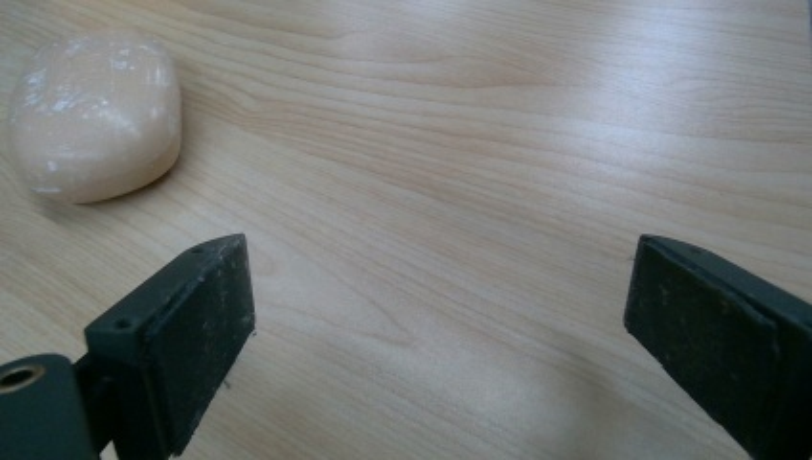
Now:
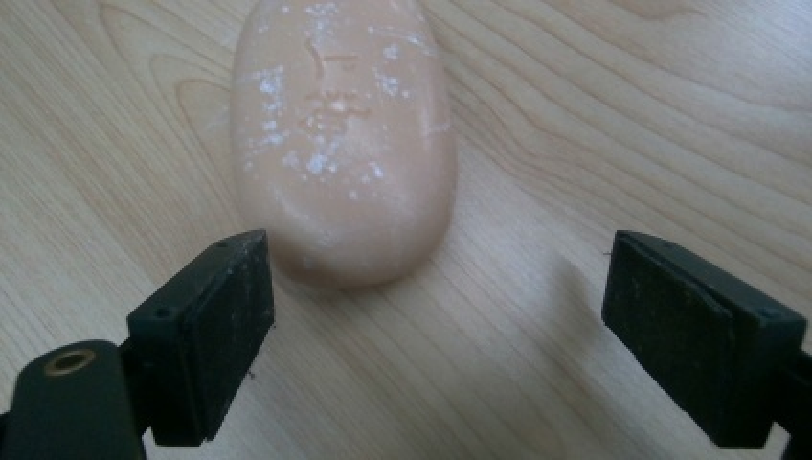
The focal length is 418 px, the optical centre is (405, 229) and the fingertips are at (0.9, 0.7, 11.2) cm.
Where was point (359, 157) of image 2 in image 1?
[92, 97]
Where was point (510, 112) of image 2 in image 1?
[239, 95]
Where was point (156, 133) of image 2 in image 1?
out of view
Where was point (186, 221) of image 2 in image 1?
out of view
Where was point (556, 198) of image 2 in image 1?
[268, 129]
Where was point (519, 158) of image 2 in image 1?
[245, 116]
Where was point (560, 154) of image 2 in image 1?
[273, 108]
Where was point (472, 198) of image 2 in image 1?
[208, 140]
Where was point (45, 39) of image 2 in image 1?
out of view
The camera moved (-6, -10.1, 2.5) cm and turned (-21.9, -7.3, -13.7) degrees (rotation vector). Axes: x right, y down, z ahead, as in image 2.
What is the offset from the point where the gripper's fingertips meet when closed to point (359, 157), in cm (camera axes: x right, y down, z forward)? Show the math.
In image 1: (92, 97)
Lens distortion: small
Without the rotation = (92, 97) rotated by (21.9, 7.3, 13.7) degrees = (167, -175)
Parallax in y = -175 - 157 = -332 px
Pixels from centre = -175 - 229 = -404 px
Depth = (focal length * move down - pixels from centre * move ahead) / parallax = (418 * (-10.1) - (-404) * 2.5) / (-332) = (-4221.8 - (-1010)) / (-332) = -3211.8 / (-332) = 9.7 cm
Right of the camera = (x - centre x) * depth / focal length = (359 - 405) * 9.7 / 418 = -1.1 cm
Down from the camera = (y - centre y) * depth / focal length = (157 - 229) * 9.7 / 418 = -1.7 cm
Offset = (right, down, depth) - fingertips = (-1.1, -1.7, 9.7) - (0.9, 0.7, 11.2) = (-2.0, -2.4, -1.5) cm
If I closed now, would that point be between the fingertips? no
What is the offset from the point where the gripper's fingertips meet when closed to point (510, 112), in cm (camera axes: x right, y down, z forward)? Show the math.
In image 1: (239, 95)
Lens distortion: small
Without the rotation = (239, 95) rotated by (21.9, 7.3, 13.7) degrees = (330, -146)
Parallax in y = -146 - 112 = -258 px
Pixels from centre = -146 - 229 = -375 px
Depth = (focal length * move down - pixels from centre * move ahead) / parallax = (418 * (-10.1) - (-375) * 2.5) / (-258) = (-4221.8 - (-937.5)) / (-258) = -3284.3 / (-258) = 12.7 cm
Right of the camera = (x - centre x) * depth / focal length = (510 - 405) * 12.7 / 418 = 3.2 cm
Down from the camera = (y - centre y) * depth / focal length = (112 - 229) * 12.7 / 418 = -3.6 cm
Offset = (right, down, depth) - fingertips = (3.2, -3.6, 12.7) - (0.9, 0.7, 11.2) = (2.3, -4.3, 1.5) cm
If I closed now, would that point be between the fingertips? no
